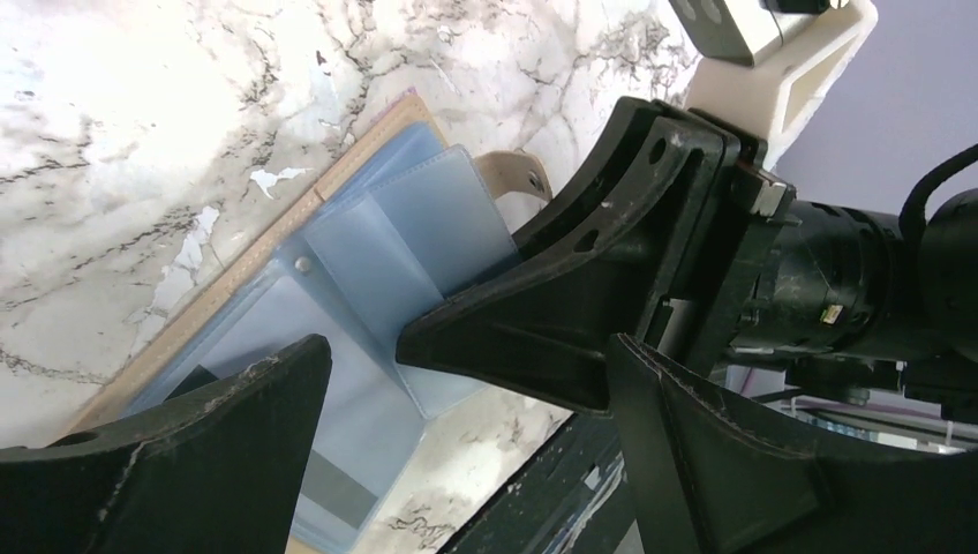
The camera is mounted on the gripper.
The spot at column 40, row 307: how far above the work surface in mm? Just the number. 0
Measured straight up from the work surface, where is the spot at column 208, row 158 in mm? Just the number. 0
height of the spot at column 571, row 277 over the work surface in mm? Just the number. 73
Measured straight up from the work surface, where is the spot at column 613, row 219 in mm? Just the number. 86
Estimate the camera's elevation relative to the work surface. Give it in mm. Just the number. 160
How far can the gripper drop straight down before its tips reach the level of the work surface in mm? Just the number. 57
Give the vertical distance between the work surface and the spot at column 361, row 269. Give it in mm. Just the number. 17
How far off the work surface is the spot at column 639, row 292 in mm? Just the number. 90
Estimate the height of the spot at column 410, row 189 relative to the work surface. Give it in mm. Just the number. 29
